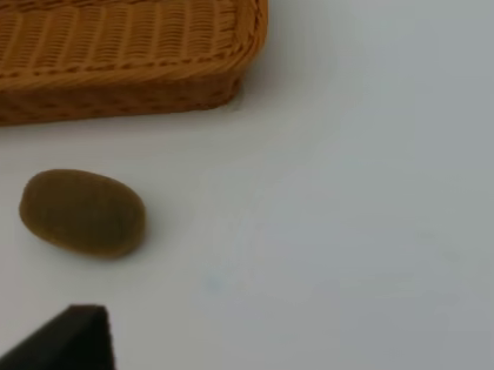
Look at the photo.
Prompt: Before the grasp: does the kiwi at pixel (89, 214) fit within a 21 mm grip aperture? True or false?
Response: false

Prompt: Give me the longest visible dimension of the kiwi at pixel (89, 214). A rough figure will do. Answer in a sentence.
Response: The true length of the kiwi at pixel (89, 214), not its pixel size, is 75 mm.

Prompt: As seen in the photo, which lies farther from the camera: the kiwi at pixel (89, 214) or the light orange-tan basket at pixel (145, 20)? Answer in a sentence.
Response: Between the kiwi at pixel (89, 214) and the light orange-tan basket at pixel (145, 20), the greater distance from the camera belongs to the light orange-tan basket.

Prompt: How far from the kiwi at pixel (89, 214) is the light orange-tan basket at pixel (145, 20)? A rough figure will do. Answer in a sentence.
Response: The straight-line distance between the light orange-tan basket at pixel (145, 20) and the kiwi at pixel (89, 214) is 251 mm.

